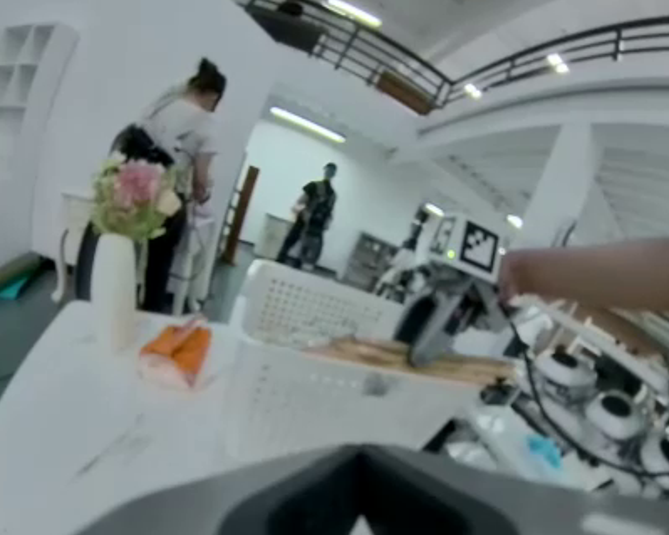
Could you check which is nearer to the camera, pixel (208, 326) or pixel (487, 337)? Between pixel (208, 326) and pixel (487, 337), the one closer to the camera is pixel (208, 326).
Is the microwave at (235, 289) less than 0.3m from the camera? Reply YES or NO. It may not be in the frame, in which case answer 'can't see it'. can't see it
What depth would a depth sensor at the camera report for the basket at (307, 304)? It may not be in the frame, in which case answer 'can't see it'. In this image, the depth of the basket at (307, 304) is roughly 0.48m.
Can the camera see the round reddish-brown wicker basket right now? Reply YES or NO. NO.
